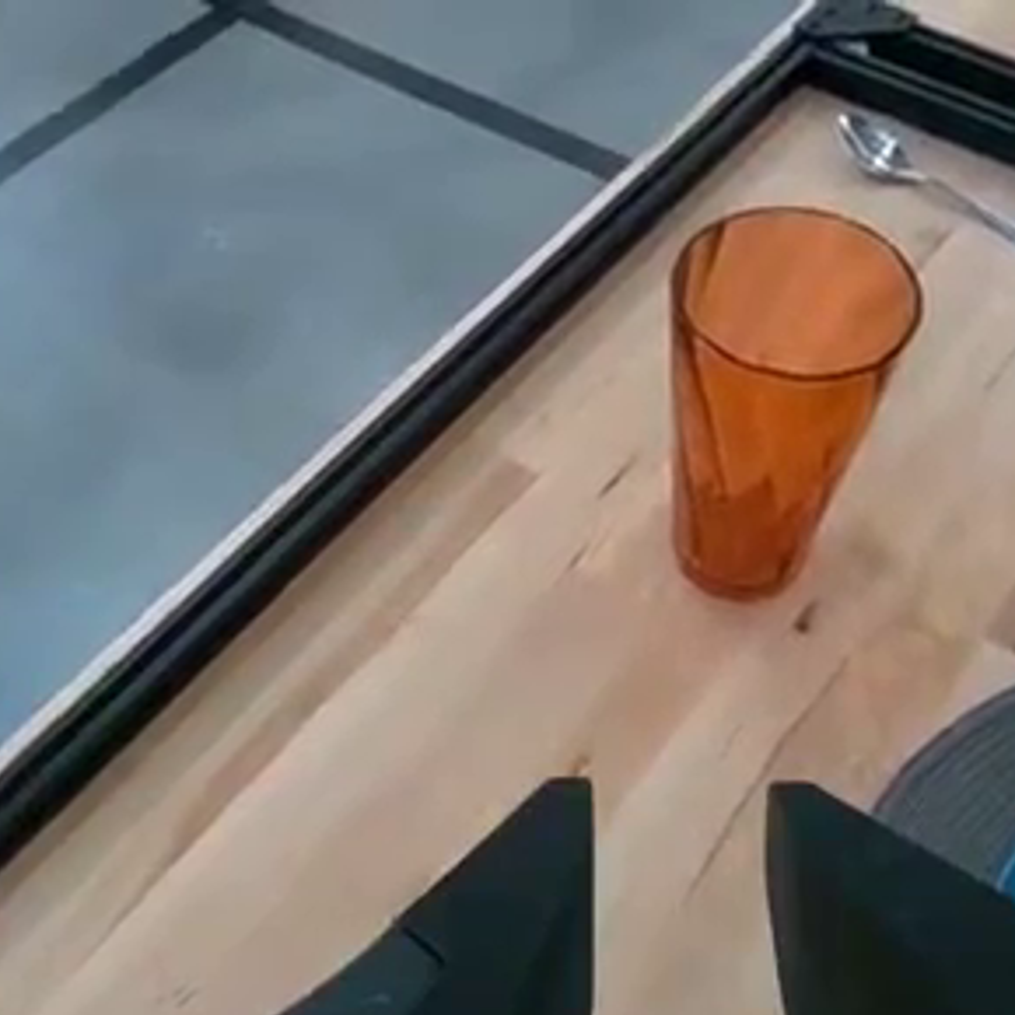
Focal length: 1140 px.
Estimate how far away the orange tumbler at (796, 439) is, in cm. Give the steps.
Real size ~ 15.4 cm
Endpoints: (796, 208), (796, 572)
Size in the image = 572 - 208 = 364 px
Depth = focal length * real size / size in the image = 1140 * 15.4 / 364 = 48.2 cm
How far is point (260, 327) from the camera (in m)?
1.797
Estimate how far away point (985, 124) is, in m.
0.705
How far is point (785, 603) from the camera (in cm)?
53.0
